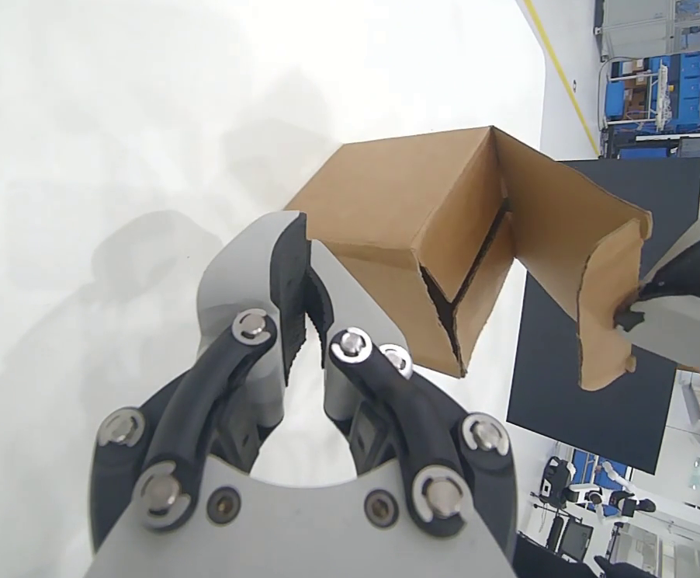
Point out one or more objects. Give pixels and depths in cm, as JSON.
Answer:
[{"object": "carton", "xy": [408, 221], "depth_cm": 13.5}]

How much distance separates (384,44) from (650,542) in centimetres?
678.8

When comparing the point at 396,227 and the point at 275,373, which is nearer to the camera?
the point at 275,373

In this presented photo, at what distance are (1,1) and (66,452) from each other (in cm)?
14.0

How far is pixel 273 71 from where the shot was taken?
0.519 ft

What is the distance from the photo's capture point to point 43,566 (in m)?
0.115

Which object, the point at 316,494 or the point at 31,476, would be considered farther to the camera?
the point at 31,476

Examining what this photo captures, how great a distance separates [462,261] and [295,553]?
12.4cm

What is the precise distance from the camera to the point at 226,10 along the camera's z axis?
134 millimetres

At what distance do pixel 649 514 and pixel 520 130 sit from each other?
664.2 centimetres

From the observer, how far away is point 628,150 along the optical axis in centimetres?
608.1

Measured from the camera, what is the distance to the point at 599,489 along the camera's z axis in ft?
16.864

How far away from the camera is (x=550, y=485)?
5.136m

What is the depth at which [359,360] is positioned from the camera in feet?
0.276

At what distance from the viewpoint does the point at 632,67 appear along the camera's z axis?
5636 mm

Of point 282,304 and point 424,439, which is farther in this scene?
point 282,304

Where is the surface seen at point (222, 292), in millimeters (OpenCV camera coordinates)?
(-30, 1, 84)

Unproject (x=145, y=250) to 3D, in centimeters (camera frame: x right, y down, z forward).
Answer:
(-7.4, -1.3, 12.6)
